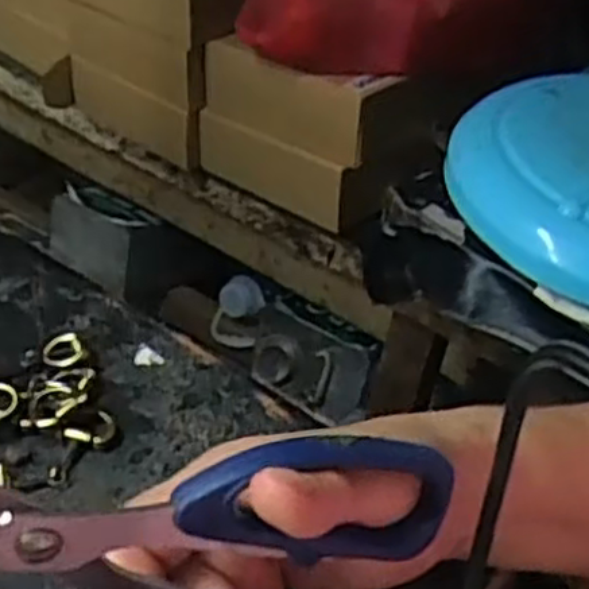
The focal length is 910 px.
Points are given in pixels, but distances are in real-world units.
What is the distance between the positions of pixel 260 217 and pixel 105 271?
0.939 feet

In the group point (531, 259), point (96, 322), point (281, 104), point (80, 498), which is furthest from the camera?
point (281, 104)

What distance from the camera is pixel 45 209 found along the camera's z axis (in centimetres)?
143.8

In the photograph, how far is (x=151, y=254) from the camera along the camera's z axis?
3.933 ft

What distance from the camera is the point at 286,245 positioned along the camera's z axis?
3.369 ft

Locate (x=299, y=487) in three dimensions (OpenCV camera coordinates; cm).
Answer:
(0.1, 4.5, 20.9)

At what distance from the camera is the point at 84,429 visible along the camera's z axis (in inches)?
14.43

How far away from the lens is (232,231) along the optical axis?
1071 millimetres

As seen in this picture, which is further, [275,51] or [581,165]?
[275,51]

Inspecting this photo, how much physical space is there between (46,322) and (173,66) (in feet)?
2.032

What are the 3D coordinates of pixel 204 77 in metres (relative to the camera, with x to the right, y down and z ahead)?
(-0.094, -0.220, 0.972)

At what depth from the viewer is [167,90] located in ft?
3.383

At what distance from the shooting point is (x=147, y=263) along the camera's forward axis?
3.960 feet

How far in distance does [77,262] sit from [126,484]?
931 millimetres

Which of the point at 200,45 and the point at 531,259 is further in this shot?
the point at 200,45

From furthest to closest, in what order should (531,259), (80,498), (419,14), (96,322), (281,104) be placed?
(281,104) > (419,14) > (531,259) > (96,322) > (80,498)

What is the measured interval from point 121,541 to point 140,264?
3.308ft

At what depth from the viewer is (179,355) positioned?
16.30 inches

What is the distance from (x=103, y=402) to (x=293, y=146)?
22.76 inches

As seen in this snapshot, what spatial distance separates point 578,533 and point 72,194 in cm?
101.4

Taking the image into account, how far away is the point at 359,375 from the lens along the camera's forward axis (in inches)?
39.56

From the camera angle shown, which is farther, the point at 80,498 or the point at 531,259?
the point at 531,259

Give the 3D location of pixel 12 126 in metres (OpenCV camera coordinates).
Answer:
(-0.370, -0.217, 1.223)
